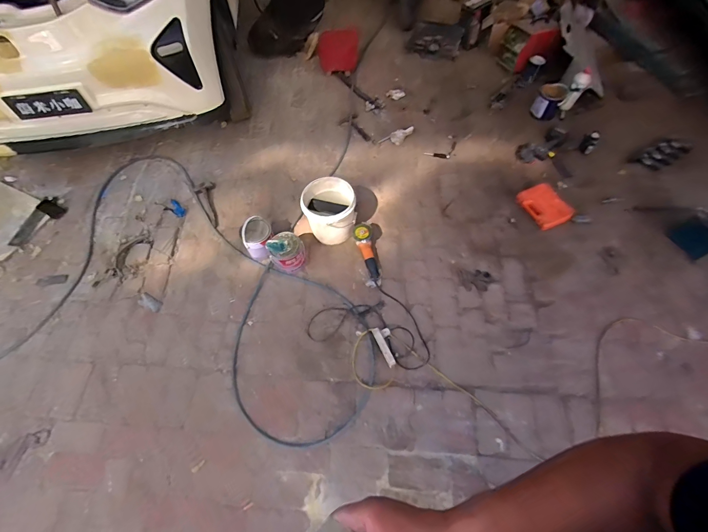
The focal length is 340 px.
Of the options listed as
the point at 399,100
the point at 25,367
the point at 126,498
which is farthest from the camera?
the point at 399,100

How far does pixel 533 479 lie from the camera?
0.380 metres

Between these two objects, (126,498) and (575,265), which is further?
(575,265)

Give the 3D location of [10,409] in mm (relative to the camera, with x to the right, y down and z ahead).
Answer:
(-1443, 599, 1414)

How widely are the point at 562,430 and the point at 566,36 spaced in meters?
2.226

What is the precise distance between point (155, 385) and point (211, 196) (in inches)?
40.16

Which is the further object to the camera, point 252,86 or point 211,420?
point 252,86

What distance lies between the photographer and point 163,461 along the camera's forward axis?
1321 mm

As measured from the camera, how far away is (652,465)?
349 millimetres

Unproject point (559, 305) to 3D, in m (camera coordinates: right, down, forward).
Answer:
(0.940, 0.180, 1.542)

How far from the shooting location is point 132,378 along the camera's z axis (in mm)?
1460

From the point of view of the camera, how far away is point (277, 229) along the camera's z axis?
1.713 meters

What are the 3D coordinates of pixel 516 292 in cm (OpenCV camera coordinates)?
(75.3, 12.2, 156.3)

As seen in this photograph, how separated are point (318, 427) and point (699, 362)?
1.605m

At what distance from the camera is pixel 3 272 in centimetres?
173.0

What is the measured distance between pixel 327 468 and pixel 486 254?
118.6 centimetres

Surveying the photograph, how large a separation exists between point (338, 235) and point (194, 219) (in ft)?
2.725

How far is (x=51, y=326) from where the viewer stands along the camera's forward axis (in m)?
1.576

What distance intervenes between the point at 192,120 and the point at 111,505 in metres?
1.753

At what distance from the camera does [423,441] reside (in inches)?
51.98

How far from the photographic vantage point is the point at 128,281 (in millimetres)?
1681

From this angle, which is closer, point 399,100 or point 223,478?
point 223,478

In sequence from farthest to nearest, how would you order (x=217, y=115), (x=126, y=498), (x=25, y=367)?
(x=217, y=115)
(x=25, y=367)
(x=126, y=498)
